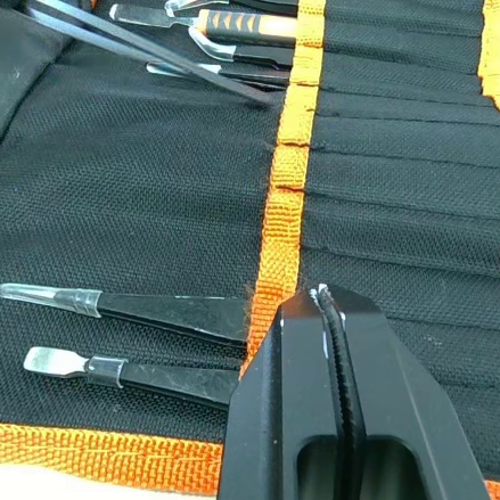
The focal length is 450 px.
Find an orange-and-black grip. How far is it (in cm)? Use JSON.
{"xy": [221, 25], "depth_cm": 14.4}
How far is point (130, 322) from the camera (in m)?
0.102
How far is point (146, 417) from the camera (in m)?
0.093
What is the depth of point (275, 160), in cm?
12.7
